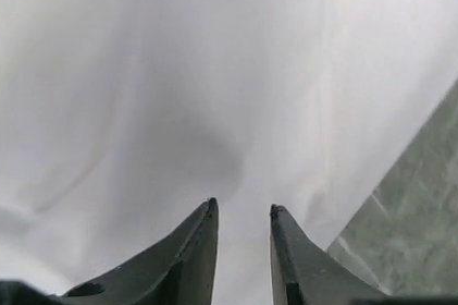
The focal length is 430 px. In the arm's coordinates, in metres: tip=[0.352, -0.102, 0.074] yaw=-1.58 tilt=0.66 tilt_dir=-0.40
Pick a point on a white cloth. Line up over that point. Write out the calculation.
White cloth: pixel (130, 59)
Going straight down, the gripper lands at: (214, 165)
Error right in the image ≈ -0.035 m
Error up in the image ≈ 0.051 m
Image right, in the arm's axes = (cos(yaw), sin(yaw)) = (cos(-1.58), sin(-1.58)) = (-0.009, -1.000)
Image up, in the arm's axes = (-sin(yaw), cos(yaw)) = (1.000, -0.009)
Move = error right * image right + error up * image up = -0.035 * (-0.009, -1.000) + 0.051 * (1.000, -0.009) = (0.051, 0.035) m
New position = tip + move = (0.352, -0.102) + (0.051, 0.035) = (0.403, -0.067) m
Length of the move = sqrt(0.051^2 + 0.035^2) = 0.062 m
Lined up before moving (within 0.02 m)? 0.062 >= 0.02, so no
